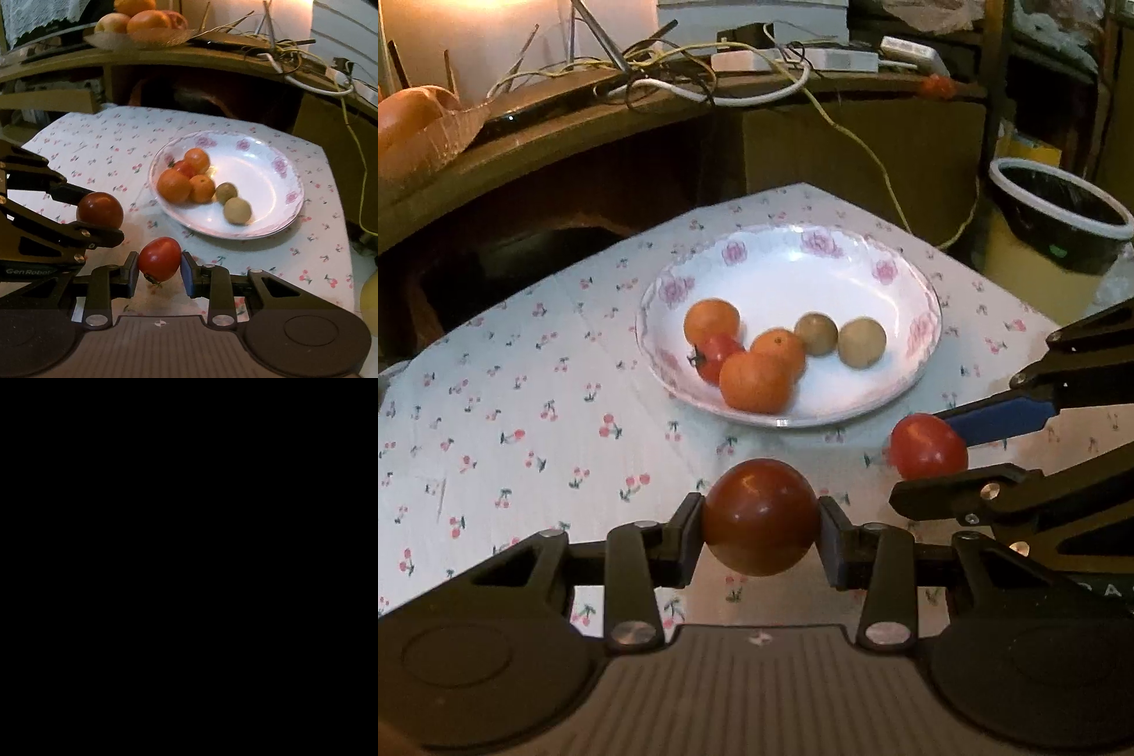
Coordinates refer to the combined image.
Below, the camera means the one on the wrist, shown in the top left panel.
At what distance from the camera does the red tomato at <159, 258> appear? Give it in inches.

Somewhere near 5.4 inches.

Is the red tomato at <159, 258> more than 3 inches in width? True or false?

False.

